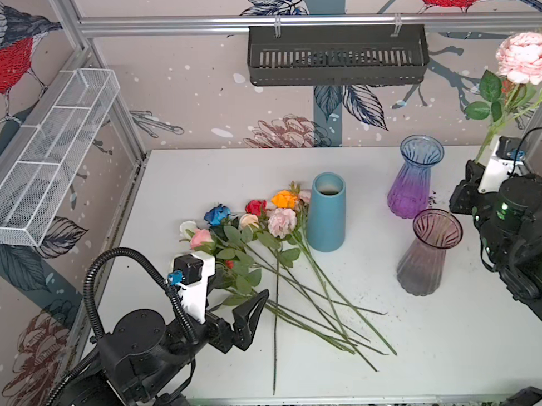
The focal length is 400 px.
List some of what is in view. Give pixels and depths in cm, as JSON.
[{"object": "cream peach artificial rose", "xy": [247, 219], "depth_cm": 103.6}, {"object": "orange artificial rose", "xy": [286, 199], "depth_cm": 107.1}, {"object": "blue artificial rose", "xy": [217, 214], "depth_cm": 102.5}, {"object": "teal ceramic vase", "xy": [328, 204], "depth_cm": 88.5}, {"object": "white artificial rose", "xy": [187, 228], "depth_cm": 99.3}, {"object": "blue purple glass vase", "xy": [419, 152], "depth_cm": 99.0}]
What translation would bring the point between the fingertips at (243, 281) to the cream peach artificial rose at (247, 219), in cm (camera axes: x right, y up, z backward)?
-5.5, 6.6, -38.8
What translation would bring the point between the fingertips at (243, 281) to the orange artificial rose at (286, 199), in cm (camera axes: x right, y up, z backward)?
4.4, 11.7, -42.3
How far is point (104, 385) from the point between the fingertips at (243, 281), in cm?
23.0
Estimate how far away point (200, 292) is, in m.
0.544
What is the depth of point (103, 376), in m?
0.503
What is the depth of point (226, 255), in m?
0.945
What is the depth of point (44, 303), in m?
0.861
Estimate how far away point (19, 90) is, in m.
0.807
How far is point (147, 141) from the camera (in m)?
1.272
